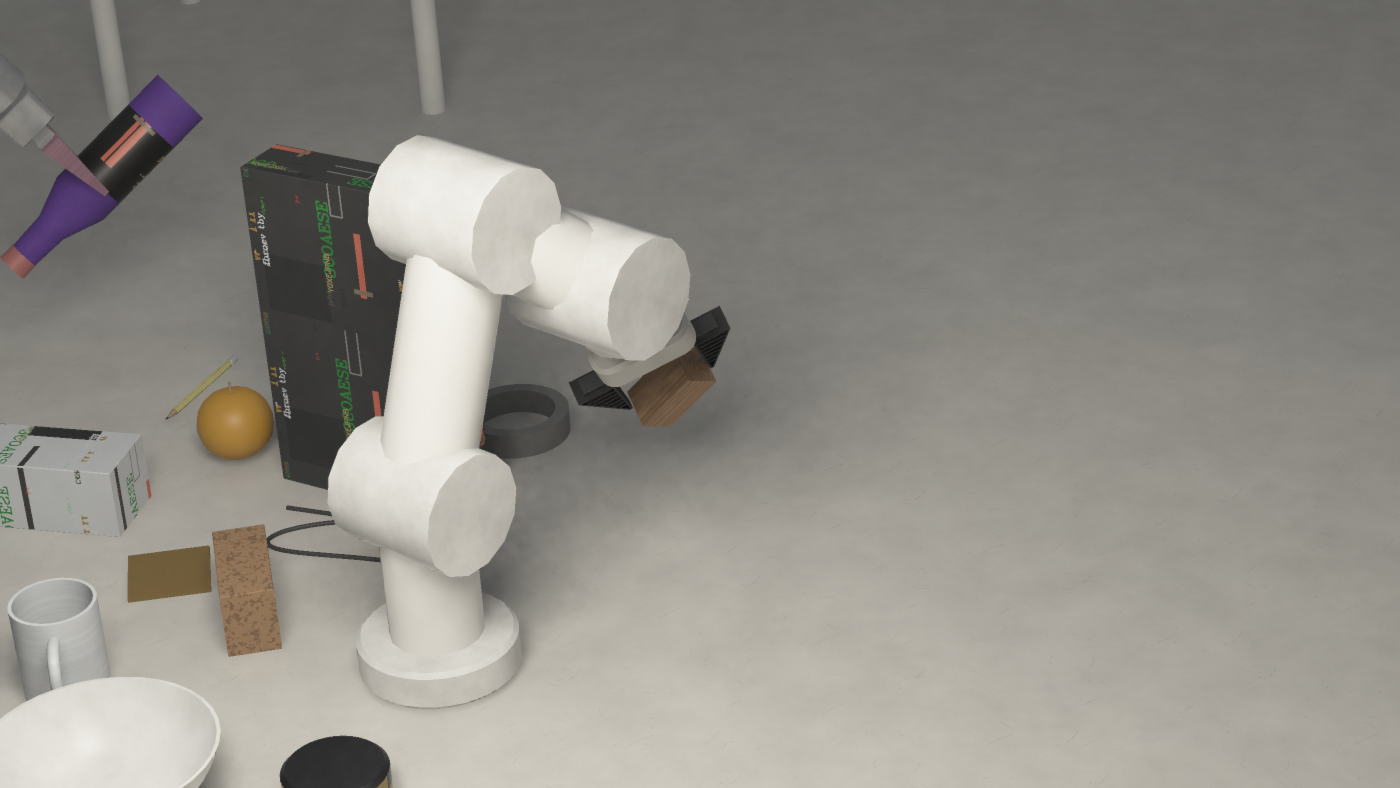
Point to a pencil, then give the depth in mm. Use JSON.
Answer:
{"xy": [203, 385], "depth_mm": 2831}

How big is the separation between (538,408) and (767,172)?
57.9 centimetres

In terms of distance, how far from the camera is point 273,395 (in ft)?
8.631

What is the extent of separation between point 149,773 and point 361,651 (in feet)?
0.655

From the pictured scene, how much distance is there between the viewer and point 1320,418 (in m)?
2.676

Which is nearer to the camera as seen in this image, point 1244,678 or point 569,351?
point 1244,678

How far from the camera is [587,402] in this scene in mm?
2482

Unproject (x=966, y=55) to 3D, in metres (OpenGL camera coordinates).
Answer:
(0.322, 0.409, -3.488)

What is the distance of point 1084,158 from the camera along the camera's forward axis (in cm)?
320.9

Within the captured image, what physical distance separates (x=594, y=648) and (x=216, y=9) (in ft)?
5.317

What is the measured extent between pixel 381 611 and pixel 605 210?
0.857m

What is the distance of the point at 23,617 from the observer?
7.779 feet

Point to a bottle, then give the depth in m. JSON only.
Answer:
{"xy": [111, 166], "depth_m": 2.753}

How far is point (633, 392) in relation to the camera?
2553 mm

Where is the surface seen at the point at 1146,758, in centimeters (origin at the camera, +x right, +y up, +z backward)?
(34.5, -28.2, -222.9)

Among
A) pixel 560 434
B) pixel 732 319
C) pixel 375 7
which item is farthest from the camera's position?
pixel 375 7

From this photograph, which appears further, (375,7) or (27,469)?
(375,7)

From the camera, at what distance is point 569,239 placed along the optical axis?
7.441 ft

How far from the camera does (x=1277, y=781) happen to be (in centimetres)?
219.5
